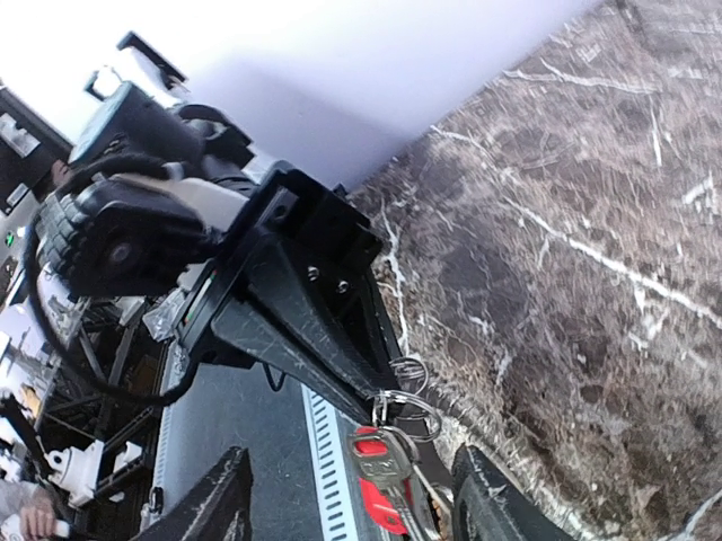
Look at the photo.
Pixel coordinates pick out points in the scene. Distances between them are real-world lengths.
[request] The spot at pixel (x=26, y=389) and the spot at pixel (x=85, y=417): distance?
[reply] 0.583 metres
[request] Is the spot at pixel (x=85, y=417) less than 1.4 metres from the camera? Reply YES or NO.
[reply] NO
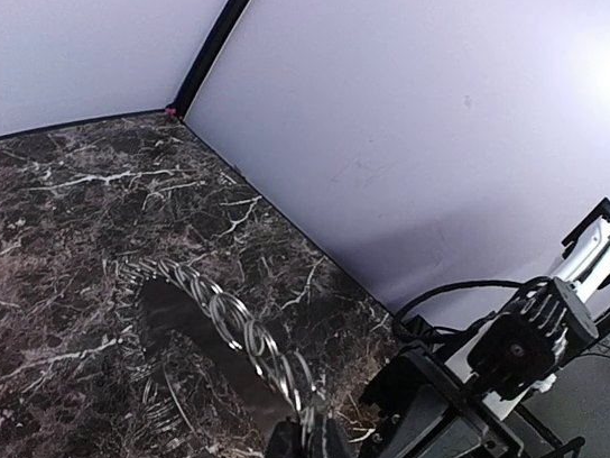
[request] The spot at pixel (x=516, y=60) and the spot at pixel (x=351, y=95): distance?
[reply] 0.321 metres
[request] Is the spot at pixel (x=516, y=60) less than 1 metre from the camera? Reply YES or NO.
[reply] YES
